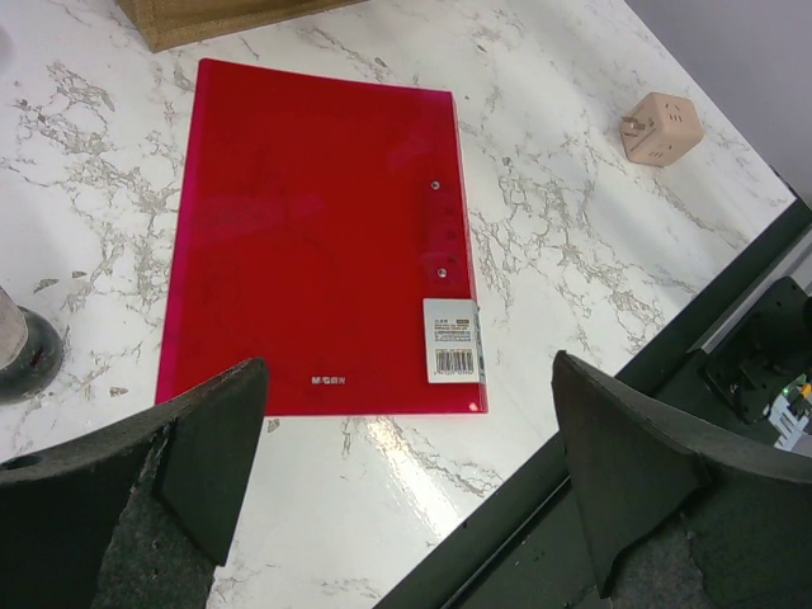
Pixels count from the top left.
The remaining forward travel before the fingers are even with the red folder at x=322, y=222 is 23.8 centimeters.
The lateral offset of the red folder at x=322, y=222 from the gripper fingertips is 7.3 centimeters left.
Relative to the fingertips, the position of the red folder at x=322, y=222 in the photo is higher.
